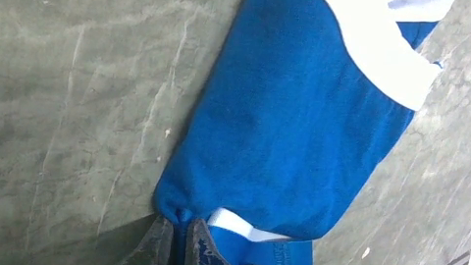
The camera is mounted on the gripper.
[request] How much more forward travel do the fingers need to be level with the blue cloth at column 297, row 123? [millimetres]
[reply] 35 mm
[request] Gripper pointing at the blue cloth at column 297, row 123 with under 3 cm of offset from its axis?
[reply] no
